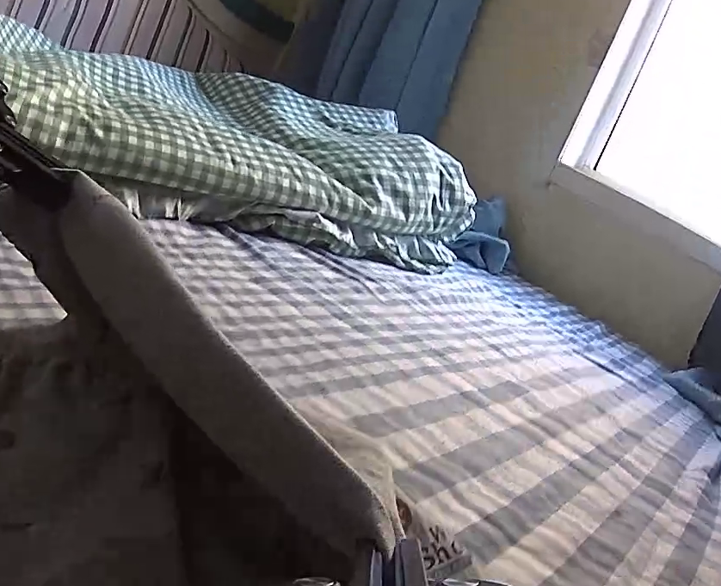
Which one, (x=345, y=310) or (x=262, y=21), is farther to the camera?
(x=262, y=21)

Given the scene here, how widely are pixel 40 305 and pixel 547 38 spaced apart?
1350mm

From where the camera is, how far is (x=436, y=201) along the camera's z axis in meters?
1.038

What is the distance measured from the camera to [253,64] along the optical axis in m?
1.707

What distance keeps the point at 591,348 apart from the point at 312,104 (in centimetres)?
68.1

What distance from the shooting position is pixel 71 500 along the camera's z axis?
0.253 metres

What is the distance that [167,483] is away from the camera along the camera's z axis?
276 mm

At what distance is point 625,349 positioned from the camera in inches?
46.60

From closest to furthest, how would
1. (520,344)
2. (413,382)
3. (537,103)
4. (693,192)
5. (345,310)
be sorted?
1. (413,382)
2. (345,310)
3. (520,344)
4. (693,192)
5. (537,103)

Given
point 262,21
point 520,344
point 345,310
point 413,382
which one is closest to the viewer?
point 413,382

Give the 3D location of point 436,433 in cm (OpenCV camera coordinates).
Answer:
(6.0, 11.0, 49.7)

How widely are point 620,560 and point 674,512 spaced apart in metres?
0.166

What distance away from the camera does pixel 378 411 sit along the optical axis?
19.51 inches

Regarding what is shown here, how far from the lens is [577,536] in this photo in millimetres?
428

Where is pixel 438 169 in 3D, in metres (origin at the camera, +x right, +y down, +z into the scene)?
(0.126, -0.206, 1.048)

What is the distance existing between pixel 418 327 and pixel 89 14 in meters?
1.047

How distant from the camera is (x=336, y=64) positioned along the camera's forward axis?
1.566 metres

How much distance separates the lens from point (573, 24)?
4.552 ft

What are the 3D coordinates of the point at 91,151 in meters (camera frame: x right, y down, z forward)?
(-0.306, -0.171, 0.685)

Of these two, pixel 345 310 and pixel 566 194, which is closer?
pixel 345 310

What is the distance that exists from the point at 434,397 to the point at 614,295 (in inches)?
35.40

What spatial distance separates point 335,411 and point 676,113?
124.2 cm

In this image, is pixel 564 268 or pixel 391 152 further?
pixel 564 268
